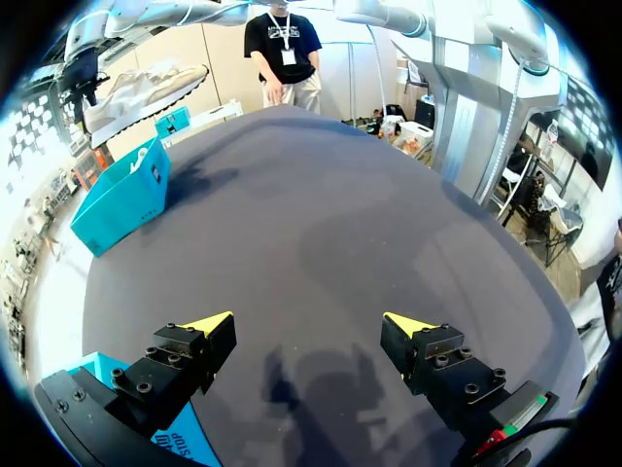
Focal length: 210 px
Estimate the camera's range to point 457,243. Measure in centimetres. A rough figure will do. 29 cm
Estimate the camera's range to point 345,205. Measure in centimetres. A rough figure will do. 37 cm
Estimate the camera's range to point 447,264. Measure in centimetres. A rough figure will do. 27 cm
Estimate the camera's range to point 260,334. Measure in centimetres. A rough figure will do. 24 cm
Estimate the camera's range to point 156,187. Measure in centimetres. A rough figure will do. 43 cm
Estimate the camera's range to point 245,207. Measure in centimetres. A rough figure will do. 40 cm
